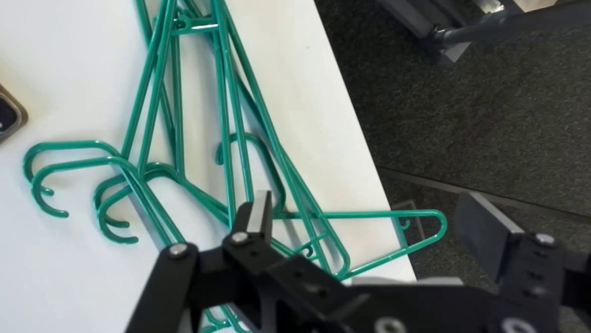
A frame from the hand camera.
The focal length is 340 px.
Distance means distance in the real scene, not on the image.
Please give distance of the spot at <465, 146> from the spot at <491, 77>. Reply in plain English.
The spot at <491, 77> lies at a distance from the spot at <465, 146> of about 25.3 centimeters.

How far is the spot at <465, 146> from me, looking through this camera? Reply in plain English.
Measured from the camera, the spot at <465, 146> is 123.9 centimeters away.

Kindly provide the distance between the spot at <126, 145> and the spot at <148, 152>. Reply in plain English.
A straight line from the spot at <126, 145> to the spot at <148, 152> would be 2.5 centimeters long.

